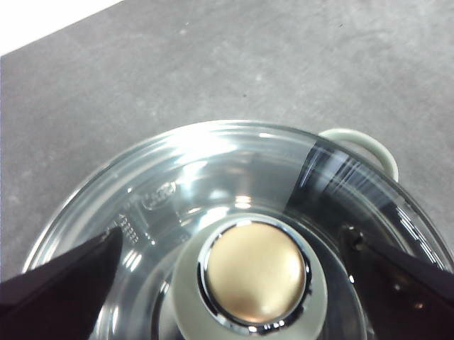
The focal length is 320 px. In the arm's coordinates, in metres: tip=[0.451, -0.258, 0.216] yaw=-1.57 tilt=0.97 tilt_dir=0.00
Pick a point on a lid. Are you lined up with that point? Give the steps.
Lid: at (218, 185)
Going straight down, the gripper lands at: (232, 240)
Gap right in the picture: about -0.011 m
Gap up in the picture: about 0.082 m
Picture right, in the arm's axes = (cos(yaw), sin(yaw)) = (cos(-1.57), sin(-1.57)) = (0.001, -1.000)
Picture up, in the arm's axes = (-sin(yaw), cos(yaw)) = (1.000, 0.001)
Move = gap right * picture right + gap up * picture up = -0.011 * (0.001, -1.000) + 0.082 * (1.000, 0.001) = (0.082, 0.011) m
Goal = tip + move = (0.451, -0.258) + (0.082, 0.011) = (0.533, -0.247) m
Distance to move = sqrt(0.082^2 + 0.011^2) = 0.083 m
Lined up (within 0.02 m)? 0.083 >= 0.02, so no
